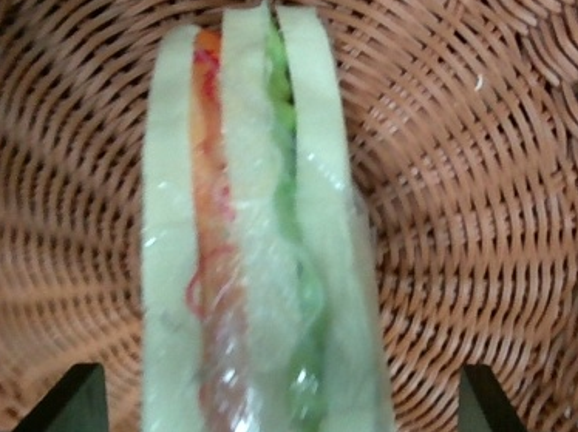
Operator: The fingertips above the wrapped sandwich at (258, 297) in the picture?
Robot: no
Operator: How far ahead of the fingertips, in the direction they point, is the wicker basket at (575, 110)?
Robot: about 3.0 centimetres
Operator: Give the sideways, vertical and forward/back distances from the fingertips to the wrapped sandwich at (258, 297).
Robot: 0.4 centimetres to the left, 3.2 centimetres up, 2.8 centimetres back
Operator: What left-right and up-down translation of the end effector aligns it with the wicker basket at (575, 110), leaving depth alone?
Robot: 8.7 centimetres to the right, 7.0 centimetres up
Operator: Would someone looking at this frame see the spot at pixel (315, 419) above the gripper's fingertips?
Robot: no
